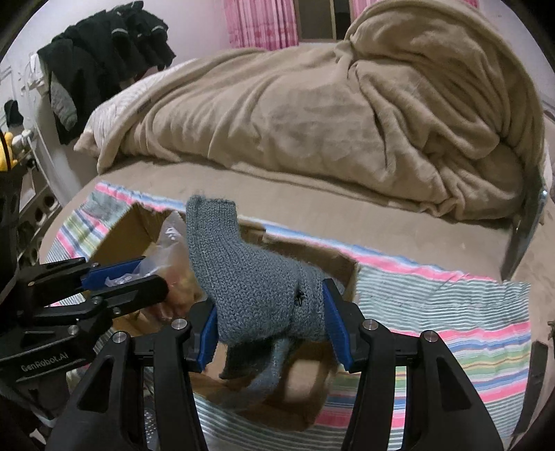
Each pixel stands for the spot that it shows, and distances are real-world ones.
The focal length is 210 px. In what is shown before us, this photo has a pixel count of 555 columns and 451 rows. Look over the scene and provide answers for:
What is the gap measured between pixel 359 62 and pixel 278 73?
0.541ft

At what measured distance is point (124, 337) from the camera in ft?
0.204

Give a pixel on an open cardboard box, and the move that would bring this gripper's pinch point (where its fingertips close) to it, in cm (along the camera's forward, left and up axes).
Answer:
[342, 273], offset (2.7, -5.1, 0.1)

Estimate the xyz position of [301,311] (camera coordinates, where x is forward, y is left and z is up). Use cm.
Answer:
(11.4, -1.5, -4.7)

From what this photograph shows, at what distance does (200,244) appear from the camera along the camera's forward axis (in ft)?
0.337

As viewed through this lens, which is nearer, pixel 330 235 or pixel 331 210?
pixel 330 235

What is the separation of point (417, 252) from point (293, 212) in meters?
0.192

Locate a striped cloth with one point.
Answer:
[451, 312]

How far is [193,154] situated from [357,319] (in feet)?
1.655

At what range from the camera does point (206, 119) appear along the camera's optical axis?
364 millimetres

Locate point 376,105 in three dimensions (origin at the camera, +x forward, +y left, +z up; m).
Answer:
(0.263, -0.157, 0.188)

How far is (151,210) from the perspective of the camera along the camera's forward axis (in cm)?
21.6

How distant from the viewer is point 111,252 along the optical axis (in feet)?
0.646

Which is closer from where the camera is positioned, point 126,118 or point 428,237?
point 428,237

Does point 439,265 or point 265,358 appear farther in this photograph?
point 439,265

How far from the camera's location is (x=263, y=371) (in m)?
0.111

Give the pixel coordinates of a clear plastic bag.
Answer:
(170, 250)

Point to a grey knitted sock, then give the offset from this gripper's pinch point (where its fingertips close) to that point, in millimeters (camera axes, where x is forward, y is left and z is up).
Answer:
(250, 281), offset (-29, 13, 11)

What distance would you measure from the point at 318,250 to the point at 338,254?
0.049ft

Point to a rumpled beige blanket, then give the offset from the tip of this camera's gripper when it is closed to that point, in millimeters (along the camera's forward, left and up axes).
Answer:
(312, 121), offset (170, -58, 200)

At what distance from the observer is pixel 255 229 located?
0.562 feet

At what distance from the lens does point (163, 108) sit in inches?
16.06
